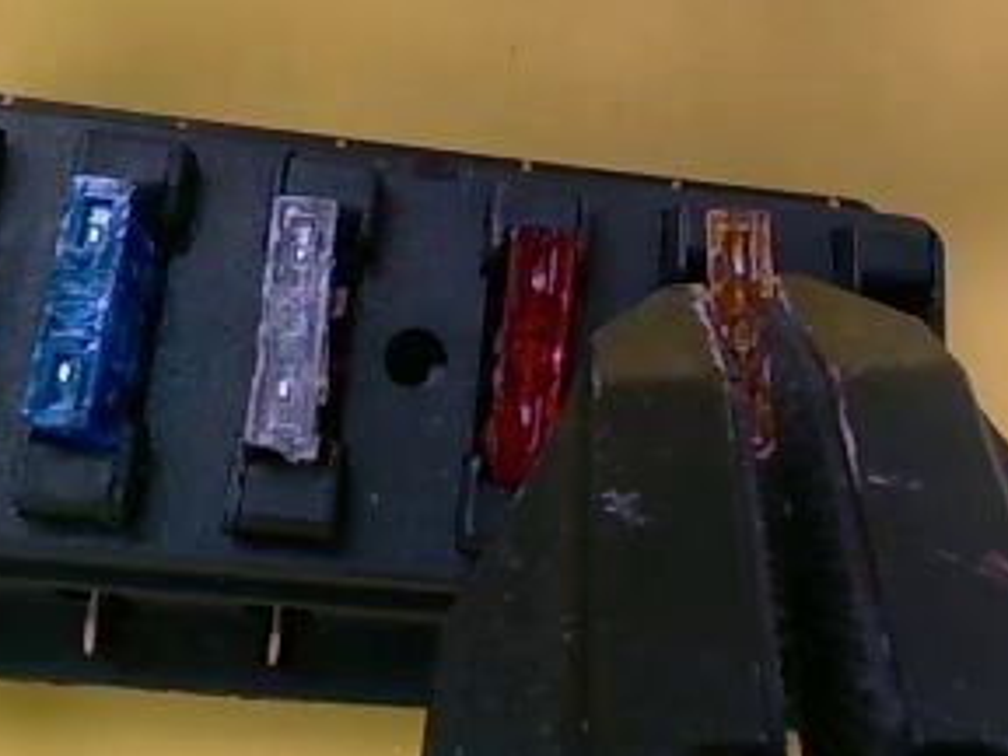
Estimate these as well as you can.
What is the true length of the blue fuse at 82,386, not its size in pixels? 2.2 centimeters.
